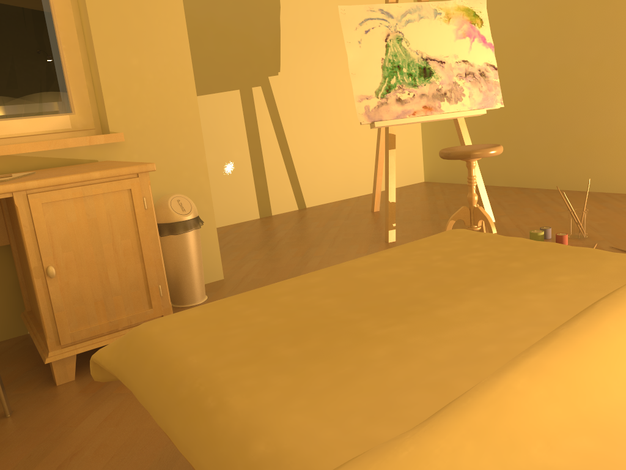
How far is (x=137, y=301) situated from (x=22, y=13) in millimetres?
1447

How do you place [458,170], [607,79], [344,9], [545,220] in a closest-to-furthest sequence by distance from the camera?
[344,9], [545,220], [607,79], [458,170]

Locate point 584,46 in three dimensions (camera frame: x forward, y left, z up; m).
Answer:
(4.07, -2.04, 1.42)

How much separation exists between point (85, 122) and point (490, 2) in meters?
3.62

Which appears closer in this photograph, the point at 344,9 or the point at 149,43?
the point at 149,43

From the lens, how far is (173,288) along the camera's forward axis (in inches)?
102

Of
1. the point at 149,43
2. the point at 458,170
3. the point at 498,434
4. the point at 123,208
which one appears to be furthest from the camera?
the point at 458,170

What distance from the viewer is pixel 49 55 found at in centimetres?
250

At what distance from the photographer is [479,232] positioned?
1.65 m

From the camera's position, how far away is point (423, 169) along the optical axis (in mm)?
5694

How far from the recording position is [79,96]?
2571mm

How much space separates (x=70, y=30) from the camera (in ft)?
8.25

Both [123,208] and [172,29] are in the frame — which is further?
[172,29]

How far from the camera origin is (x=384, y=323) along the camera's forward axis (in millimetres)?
1061

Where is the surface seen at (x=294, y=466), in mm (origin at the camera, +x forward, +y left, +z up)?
(664, 23, -283)

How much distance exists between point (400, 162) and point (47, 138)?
366 centimetres

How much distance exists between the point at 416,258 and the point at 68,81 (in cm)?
195

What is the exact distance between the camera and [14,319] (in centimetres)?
242

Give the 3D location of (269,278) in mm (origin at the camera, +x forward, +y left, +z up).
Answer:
(2894, 230, -233)

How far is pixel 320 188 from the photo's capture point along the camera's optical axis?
498cm

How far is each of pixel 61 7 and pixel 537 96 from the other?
3603mm

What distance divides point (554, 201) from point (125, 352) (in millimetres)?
3698
